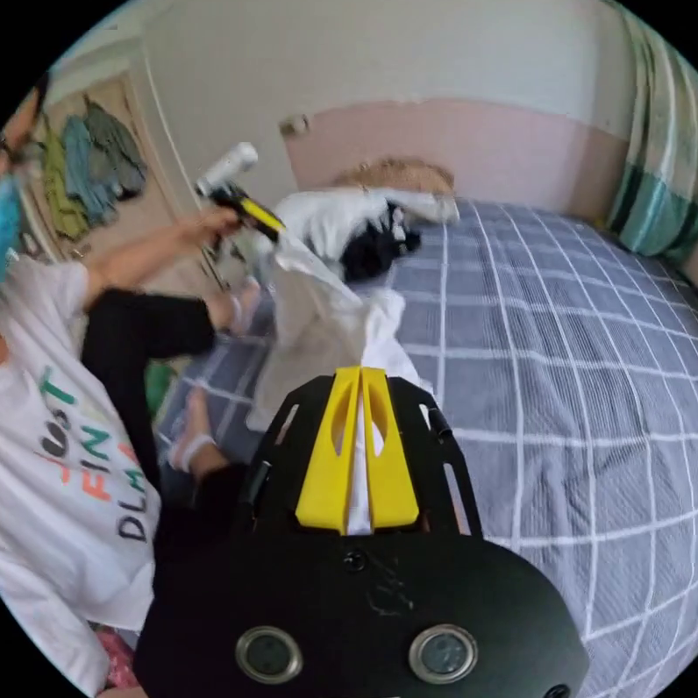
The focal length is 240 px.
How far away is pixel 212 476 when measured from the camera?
381mm

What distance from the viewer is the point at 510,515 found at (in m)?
0.28

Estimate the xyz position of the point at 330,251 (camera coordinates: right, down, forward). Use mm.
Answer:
(-63, -312, 755)

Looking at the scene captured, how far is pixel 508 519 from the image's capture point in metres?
0.28

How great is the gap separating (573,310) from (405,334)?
490mm

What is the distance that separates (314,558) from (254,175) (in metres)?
1.85

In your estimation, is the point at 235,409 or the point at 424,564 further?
the point at 235,409

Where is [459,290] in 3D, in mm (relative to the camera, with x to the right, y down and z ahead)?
(306, -168, 632)

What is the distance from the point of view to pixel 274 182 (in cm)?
134.8

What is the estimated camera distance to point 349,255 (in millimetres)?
741

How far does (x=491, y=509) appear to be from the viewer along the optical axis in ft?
0.98

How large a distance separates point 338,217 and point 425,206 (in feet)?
1.29

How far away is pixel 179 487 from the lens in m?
0.46

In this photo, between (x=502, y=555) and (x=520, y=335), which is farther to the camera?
(x=520, y=335)

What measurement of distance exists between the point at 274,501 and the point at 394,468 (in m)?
0.04

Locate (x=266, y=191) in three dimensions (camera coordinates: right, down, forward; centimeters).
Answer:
(-56.0, -103.9, 140.5)

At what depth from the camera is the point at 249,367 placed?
64.5 centimetres

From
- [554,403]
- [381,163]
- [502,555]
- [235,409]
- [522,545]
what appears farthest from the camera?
[381,163]

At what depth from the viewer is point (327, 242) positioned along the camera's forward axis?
0.76 metres

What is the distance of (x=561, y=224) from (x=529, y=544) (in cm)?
133.3

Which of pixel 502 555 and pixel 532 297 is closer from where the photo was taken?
pixel 502 555

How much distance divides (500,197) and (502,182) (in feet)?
0.28

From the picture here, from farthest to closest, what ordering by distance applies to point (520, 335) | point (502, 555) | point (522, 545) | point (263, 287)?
point (263, 287)
point (520, 335)
point (522, 545)
point (502, 555)
